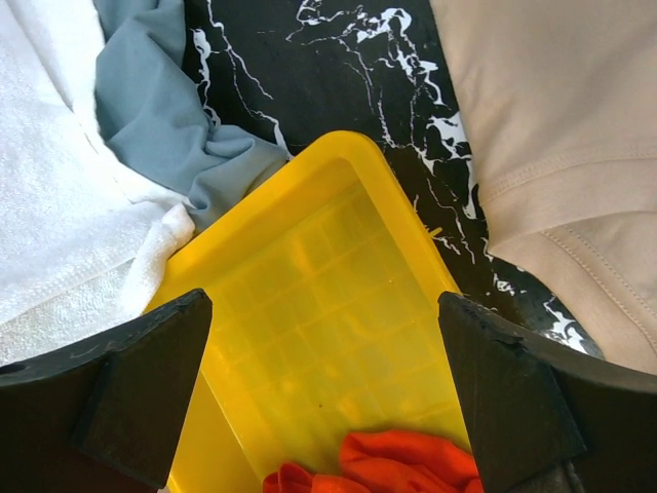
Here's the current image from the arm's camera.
Which is the far one, point (518, 150) or the orange-red t-shirt at (400, 463)? Format: JSON

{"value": "orange-red t-shirt at (400, 463)"}

Distance of point (128, 363) from the lens in inches? Round it. Format: JSON

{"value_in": 4}

What's the straight distance from the orange-red t-shirt at (400, 463) over to point (401, 31) in inches? Round it. Format: JSON

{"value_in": 10}

Please tell me the depth of point (625, 358) as seen from the camera. In inches, please. Round it. Format: JSON

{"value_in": 8}

which one is more distant point (401, 31) or point (203, 431)
Format: JSON

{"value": "point (203, 431)"}

What's the depth to point (592, 296) in inches? Round it. Format: JSON

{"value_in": 7}

Estimate, in the real 3D scene, the distance from point (128, 363) to point (513, 375). In inches, please. Round it. Format: JSON

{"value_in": 3}

